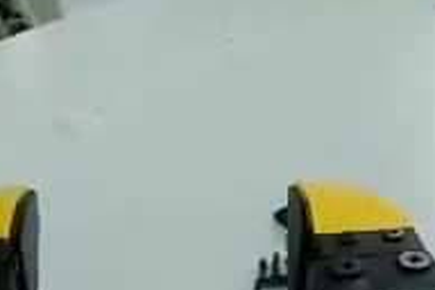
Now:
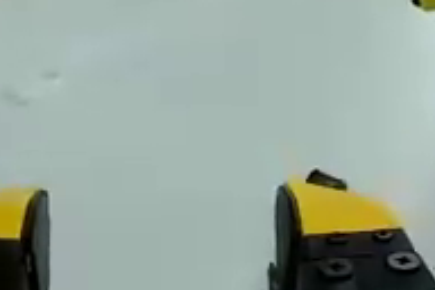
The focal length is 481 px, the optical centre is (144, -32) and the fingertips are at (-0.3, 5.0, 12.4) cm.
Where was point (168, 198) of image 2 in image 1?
[195, 209]
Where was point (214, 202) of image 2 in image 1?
[236, 222]
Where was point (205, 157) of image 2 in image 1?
[230, 178]
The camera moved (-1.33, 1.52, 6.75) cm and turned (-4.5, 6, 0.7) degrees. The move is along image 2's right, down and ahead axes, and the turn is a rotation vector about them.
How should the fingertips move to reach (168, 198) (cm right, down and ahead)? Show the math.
In image 1: (195, 209)
Lens distortion: too large to triangulate
Depth ≈ 23.1 cm
Right of the camera ≈ 1.2 cm
Down from the camera ≈ 12.0 cm
Offset = (right, down, depth) − fingertips = (1.2, 12.0, 23.1) − (-0.3, 5.0, 12.4) = (1.5, 7.0, 10.7) cm
Between the fingers? no
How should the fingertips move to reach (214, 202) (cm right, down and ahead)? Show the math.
In image 1: (236, 222)
Lens distortion: too large to triangulate
Depth ≈ 21.8 cm
Right of the camera ≈ 3.4 cm
Down from the camera ≈ 11.7 cm
Offset = (right, down, depth) − fingertips = (3.4, 11.7, 21.8) − (-0.3, 5.0, 12.4) = (3.7, 6.7, 9.4) cm
Between the fingers? no
